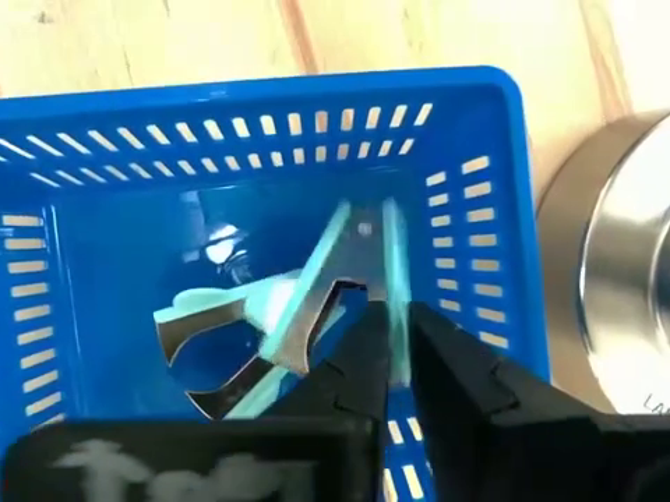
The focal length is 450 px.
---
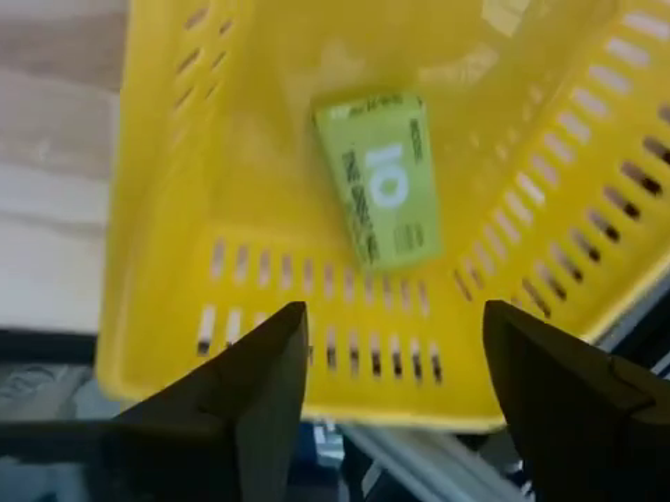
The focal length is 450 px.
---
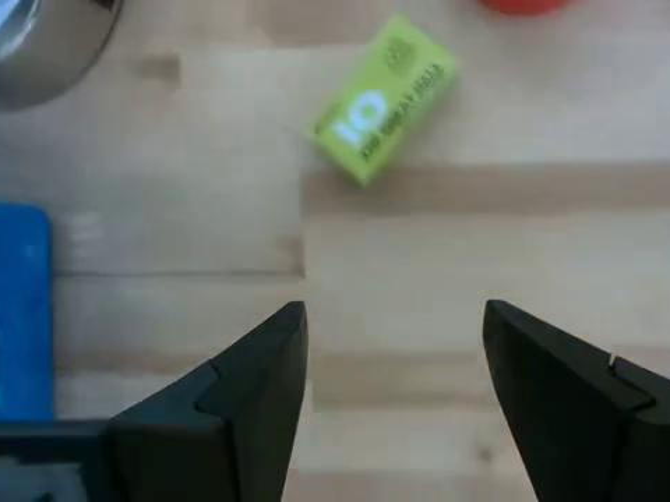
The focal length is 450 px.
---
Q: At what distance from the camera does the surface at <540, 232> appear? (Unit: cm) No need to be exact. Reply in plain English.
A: About 18 cm from the camera.
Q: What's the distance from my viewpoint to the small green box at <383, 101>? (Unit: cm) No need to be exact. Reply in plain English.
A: I'd estimate 16 cm.
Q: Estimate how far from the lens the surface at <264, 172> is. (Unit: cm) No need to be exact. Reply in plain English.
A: I'd estimate 18 cm.
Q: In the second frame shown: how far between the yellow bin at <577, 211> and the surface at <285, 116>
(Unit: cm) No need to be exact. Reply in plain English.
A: Estimated: 9 cm.
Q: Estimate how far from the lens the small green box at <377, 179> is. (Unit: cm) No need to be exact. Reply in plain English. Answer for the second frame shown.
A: Its depth is about 13 cm.
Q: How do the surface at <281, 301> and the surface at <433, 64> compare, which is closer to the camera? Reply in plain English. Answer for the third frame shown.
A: It's the surface at <433, 64>.
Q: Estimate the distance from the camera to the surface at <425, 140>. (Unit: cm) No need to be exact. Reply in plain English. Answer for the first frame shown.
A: I'd estimate 14 cm.
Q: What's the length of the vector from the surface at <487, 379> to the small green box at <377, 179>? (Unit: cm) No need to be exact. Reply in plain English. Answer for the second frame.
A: approx 7 cm
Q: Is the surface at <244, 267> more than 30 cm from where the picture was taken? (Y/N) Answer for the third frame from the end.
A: N
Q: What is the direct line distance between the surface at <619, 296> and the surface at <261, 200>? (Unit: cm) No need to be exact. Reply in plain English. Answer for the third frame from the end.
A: Best guess: 12 cm.
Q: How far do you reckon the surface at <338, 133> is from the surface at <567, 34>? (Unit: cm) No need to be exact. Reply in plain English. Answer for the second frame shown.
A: That's roughly 7 cm.
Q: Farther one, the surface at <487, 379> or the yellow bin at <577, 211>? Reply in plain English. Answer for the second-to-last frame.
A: Looks like the surface at <487, 379>.
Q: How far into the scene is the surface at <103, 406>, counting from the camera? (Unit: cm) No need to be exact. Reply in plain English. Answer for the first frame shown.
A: That's 16 cm.
